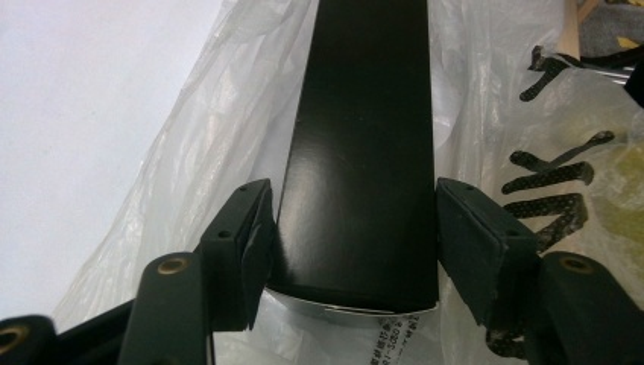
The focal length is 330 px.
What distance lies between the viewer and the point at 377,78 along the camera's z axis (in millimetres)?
114

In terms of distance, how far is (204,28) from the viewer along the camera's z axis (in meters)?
0.227

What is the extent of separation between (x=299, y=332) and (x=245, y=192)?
0.076 metres

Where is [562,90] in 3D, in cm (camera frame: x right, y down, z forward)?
(8.4, -3.2, 11.5)

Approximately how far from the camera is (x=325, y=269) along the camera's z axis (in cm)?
8.3

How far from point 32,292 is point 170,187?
0.076m

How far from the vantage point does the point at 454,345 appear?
0.433 feet

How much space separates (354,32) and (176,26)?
6.22 inches

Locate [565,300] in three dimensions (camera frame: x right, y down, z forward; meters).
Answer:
(0.041, 0.020, 0.055)

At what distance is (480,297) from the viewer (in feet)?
0.244

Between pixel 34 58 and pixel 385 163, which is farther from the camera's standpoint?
pixel 34 58

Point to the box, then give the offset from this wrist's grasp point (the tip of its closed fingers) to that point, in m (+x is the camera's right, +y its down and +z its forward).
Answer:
(363, 113), offset (0.004, -0.029, -0.009)

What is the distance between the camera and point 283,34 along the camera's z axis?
0.223m

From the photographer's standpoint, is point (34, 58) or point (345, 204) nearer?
point (345, 204)

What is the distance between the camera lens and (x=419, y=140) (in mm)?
99

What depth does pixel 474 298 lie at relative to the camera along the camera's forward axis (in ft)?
0.251

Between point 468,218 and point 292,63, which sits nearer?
point 468,218
